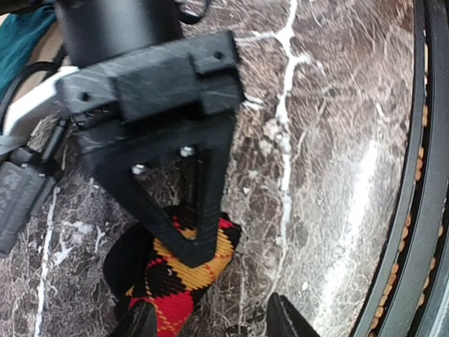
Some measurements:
The axial distance from the jaws to the black red-and-orange argyle sock at <173, 286> is thirty-seven millimetres.
Aligning the TCP with the black red-and-orange argyle sock at <173, 286> requires a shift to the left.
